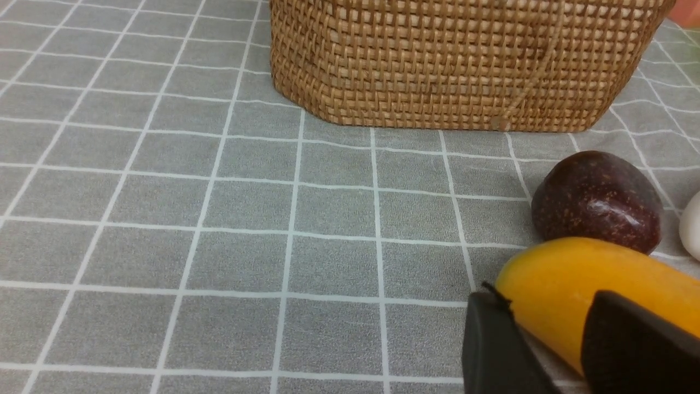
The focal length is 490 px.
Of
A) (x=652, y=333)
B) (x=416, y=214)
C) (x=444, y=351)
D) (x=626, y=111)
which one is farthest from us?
(x=626, y=111)

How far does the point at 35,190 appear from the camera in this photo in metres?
0.263

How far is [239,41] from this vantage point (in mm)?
398

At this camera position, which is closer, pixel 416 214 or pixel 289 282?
pixel 289 282

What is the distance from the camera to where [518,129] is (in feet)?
1.139

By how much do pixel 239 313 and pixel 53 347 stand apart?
7.6cm

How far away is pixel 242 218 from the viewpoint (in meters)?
0.266

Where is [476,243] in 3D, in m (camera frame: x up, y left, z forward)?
(-0.022, -0.068, 0.272)

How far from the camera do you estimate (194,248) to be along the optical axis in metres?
0.249

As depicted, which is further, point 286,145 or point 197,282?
point 286,145

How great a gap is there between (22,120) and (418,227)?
0.249 meters

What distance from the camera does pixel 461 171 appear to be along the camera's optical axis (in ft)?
1.033

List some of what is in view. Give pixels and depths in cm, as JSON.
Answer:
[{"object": "mango", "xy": [575, 278], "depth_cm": 20.1}]

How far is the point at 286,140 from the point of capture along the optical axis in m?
0.317

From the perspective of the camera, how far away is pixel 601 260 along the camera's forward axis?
204mm

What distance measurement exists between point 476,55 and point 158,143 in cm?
20.1

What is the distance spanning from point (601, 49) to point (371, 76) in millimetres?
144

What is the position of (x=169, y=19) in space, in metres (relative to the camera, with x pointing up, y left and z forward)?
(0.152, 0.151, 0.410)
